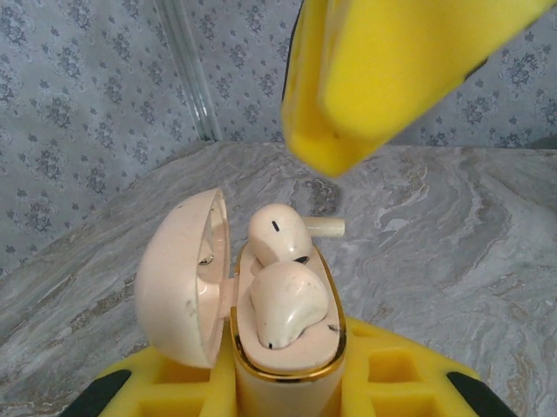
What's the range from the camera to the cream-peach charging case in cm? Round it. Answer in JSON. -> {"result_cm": 6}
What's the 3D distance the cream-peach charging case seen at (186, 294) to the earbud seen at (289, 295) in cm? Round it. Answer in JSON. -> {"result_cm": 2}
